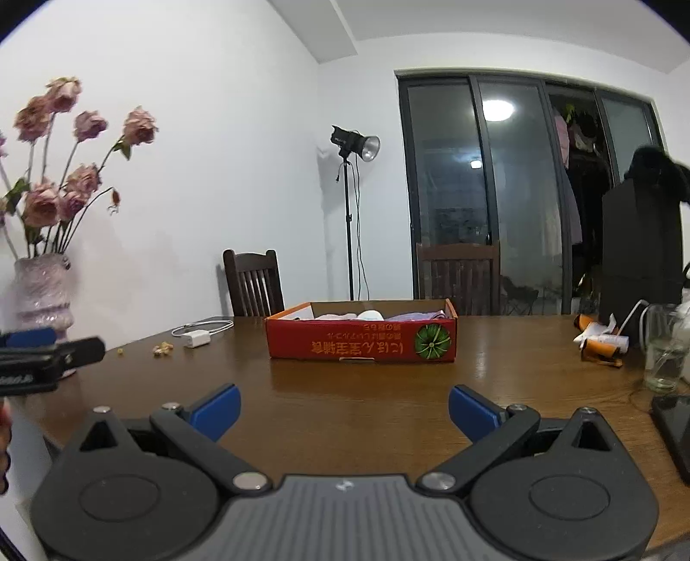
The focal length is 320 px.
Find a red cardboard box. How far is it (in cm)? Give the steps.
Location: (362, 343)
Edges: (265, 333), (457, 330)
Apparent span = √((457 - 265)² + (333 - 330)²) = 192 px
True span ≈ 32.7 cm
Distance = focal length · true span / apparent span = 320 · 32.7 / 192 = 54.5 cm
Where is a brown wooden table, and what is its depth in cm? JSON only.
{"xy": [345, 389], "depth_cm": 41.1}
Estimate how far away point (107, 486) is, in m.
0.04
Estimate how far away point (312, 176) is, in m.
1.95
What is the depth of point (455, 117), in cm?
193.1
